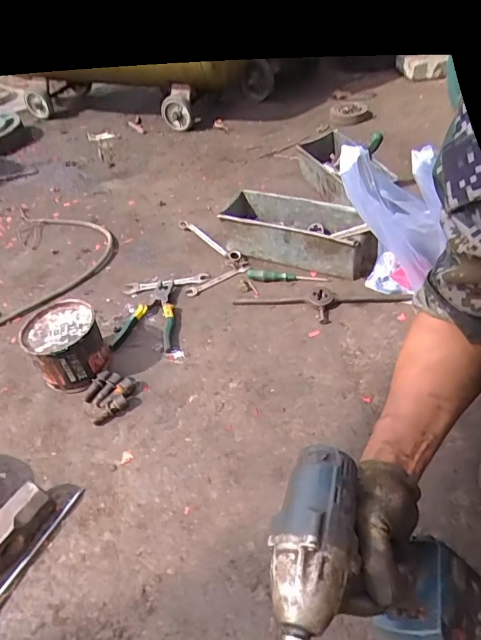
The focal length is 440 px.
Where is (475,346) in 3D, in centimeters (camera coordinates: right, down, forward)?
(24.7, 2.8, 46.4)

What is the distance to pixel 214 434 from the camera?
652mm

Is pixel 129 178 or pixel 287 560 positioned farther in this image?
pixel 129 178

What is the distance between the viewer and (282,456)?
0.613 meters

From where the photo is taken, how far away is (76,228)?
107.2 cm

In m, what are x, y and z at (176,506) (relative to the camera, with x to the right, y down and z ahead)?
(-0.085, 0.247, 0.584)

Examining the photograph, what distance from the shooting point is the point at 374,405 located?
66.1 cm

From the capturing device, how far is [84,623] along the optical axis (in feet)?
1.649

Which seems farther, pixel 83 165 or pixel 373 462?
pixel 83 165

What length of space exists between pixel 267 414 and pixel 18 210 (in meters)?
0.940

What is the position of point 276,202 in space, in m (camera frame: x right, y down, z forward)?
(0.074, -0.242, 0.906)

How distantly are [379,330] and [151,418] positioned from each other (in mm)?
403

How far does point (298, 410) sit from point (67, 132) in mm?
1093

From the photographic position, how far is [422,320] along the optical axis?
0.499 m

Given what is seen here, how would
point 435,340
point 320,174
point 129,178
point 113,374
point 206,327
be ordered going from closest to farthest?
point 435,340 → point 113,374 → point 206,327 → point 320,174 → point 129,178

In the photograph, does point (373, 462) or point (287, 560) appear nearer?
point (287, 560)

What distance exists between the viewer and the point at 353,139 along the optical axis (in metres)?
1.169

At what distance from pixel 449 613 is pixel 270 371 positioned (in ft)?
1.315

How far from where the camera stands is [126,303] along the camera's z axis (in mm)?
888

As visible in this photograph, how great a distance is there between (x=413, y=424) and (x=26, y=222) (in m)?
1.073

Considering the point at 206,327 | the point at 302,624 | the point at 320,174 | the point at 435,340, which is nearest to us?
the point at 302,624

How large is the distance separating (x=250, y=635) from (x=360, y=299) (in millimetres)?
540

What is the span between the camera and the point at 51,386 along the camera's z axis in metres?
0.736
